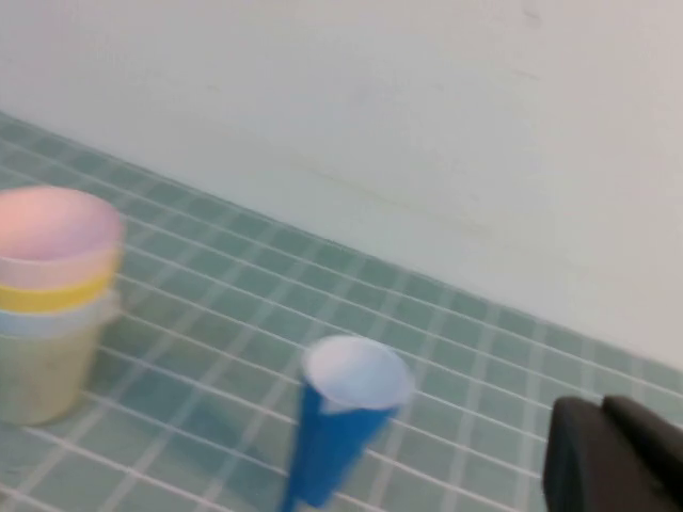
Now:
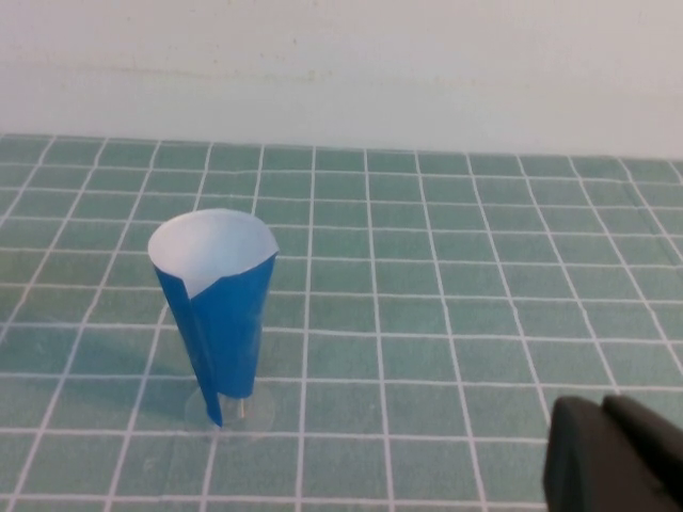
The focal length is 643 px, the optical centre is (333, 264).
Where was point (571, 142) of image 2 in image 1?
out of view
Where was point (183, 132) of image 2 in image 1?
[340, 240]
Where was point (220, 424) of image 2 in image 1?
out of view
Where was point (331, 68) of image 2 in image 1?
[492, 231]
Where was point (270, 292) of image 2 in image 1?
hidden
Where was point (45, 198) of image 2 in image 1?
[211, 262]
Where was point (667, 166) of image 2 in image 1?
out of view
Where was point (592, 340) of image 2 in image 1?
out of view
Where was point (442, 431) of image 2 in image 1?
out of view
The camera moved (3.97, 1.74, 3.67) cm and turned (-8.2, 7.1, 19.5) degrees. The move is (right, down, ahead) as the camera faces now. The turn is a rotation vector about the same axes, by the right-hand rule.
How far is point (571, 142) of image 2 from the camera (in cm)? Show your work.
In image 1: out of view, so can't triangulate
Estimated depth ≈ 56.0 cm
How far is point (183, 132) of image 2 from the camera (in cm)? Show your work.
In image 1: (340, 240)
Lens distortion: small
Corrected for the turn = (340, 240) rotated by (8.2, -7.1, -19.5) degrees = (236, 161)
Parallax in x = 236 - 183 = 53 px
Pixels from centre = 236 - 333 = -97 px
Depth = (focal length × move right - pixels from centre × move ahead) / parallax = (643 × 3.97 - (-97) × 3.67) / 53 = (2552.71 - (-355.99)) / 53 = 2908.7 / 53 = 54.9 cm
